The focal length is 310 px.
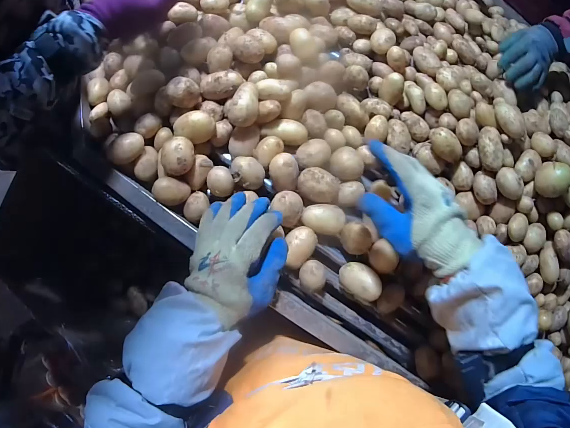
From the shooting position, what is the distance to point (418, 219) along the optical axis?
0.30 meters

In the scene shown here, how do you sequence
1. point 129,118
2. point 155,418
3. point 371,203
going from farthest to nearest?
point 129,118, point 371,203, point 155,418

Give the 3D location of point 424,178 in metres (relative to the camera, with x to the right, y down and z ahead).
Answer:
(0.155, -0.039, 0.314)

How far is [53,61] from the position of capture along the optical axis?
0.759 ft

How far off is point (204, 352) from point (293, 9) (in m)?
0.58

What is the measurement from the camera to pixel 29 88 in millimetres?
218

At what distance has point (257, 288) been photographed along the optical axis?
34.0cm

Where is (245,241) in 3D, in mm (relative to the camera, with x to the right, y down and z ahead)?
(-43, 30, 336)

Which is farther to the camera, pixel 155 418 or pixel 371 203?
pixel 371 203

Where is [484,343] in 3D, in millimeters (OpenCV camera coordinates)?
(210, 128, 249)

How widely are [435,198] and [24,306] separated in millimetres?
620

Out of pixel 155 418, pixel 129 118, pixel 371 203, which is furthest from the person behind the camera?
pixel 129 118

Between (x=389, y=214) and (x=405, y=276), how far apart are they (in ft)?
0.58

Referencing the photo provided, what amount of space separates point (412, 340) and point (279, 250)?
28.6cm

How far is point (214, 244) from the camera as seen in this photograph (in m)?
0.34

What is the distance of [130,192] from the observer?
0.39m

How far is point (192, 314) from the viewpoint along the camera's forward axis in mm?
300

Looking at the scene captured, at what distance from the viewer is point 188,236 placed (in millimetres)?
390

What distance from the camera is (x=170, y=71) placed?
418 mm

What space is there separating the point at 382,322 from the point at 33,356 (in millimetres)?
754

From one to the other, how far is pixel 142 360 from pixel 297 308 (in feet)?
0.67
